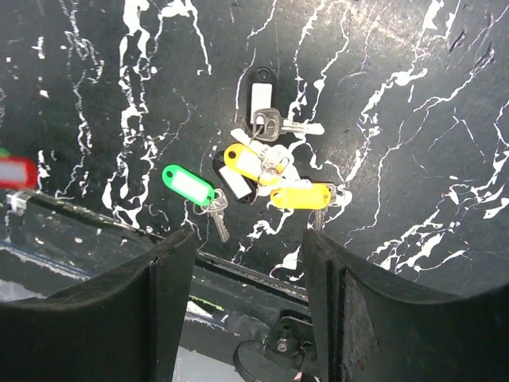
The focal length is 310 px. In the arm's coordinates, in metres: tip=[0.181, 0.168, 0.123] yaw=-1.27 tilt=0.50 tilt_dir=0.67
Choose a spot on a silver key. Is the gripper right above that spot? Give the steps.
Silver key: at (216, 207)
Spot straight below the gripper: (267, 160)
Offset right in the image ≈ -0.042 m
Offset up in the image ≈ -0.045 m
Image right, in the arm's axes = (cos(yaw), sin(yaw)) = (cos(-1.27), sin(-1.27)) = (0.296, -0.955)
Image up, in the arm's axes = (-sin(yaw), cos(yaw)) = (0.955, 0.296)
Move = offset right × image right + offset up × image up = -0.042 × (0.296, -0.955) + (-0.045) × (0.955, 0.296) = (-0.055, 0.027) m
Target = tip + move = (0.181, 0.168) + (-0.055, 0.027) = (0.126, 0.195) m
Distance to move = √((-0.055)² + 0.027²) = 0.061 m
Lined up (within 0.02 m)? 0.061 ≥ 0.02, so no
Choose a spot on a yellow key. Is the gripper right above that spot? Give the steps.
Yellow key: at (241, 159)
Spot straight below the gripper: (267, 160)
Offset right in the image ≈ -0.020 m
Offset up in the image ≈ 0.000 m
Image right, in the arm's axes = (cos(yaw), sin(yaw)) = (cos(-1.27), sin(-1.27)) = (0.296, -0.955)
Image up, in the arm's axes = (-sin(yaw), cos(yaw)) = (0.955, 0.296)
Move = offset right × image right + offset up × image up = -0.020 × (0.296, -0.955) + 0.000 × (0.955, 0.296) = (-0.006, 0.019) m
Target = tip + move = (0.181, 0.168) + (-0.006, 0.019) = (0.175, 0.187) m
Distance to move = √((-0.006)² + 0.019²) = 0.01992 m
Lined up (within 0.02 m)? 0.01992 < 0.02, so yes
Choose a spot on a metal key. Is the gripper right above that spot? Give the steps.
Metal key: at (274, 125)
Spot straight below the gripper: (267, 160)
Offset right in the image ≈ 0.004 m
Offset up in the image ≈ 0.028 m
Image right, in the arm's axes = (cos(yaw), sin(yaw)) = (cos(-1.27), sin(-1.27)) = (0.296, -0.955)
Image up, in the arm's axes = (-sin(yaw), cos(yaw)) = (0.955, 0.296)
Move = offset right × image right + offset up × image up = 0.004 × (0.296, -0.955) + 0.028 × (0.955, 0.296) = (0.028, 0.004) m
Target = tip + move = (0.181, 0.168) + (0.028, 0.004) = (0.209, 0.172) m
Distance to move = √(0.028² + 0.004²) = 0.028 m
Lined up (within 0.02 m)? 0.028 ≥ 0.02, so no
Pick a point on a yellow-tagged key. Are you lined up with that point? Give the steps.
Yellow-tagged key: at (315, 198)
Spot straight below the gripper: (267, 160)
Offset right in the image ≈ 0.040 m
Offset up in the image ≈ -0.029 m
Image right, in the arm's axes = (cos(yaw), sin(yaw)) = (cos(-1.27), sin(-1.27)) = (0.296, -0.955)
Image up, in the arm's axes = (-sin(yaw), cos(yaw)) = (0.955, 0.296)
Move = offset right × image right + offset up × image up = 0.040 × (0.296, -0.955) + (-0.029) × (0.955, 0.296) = (-0.016, -0.047) m
Target = tip + move = (0.181, 0.168) + (-0.016, -0.047) = (0.165, 0.121) m
Distance to move = √((-0.016)² + (-0.047)²) = 0.050 m
Lined up (within 0.02 m)? 0.050 ≥ 0.02, so no
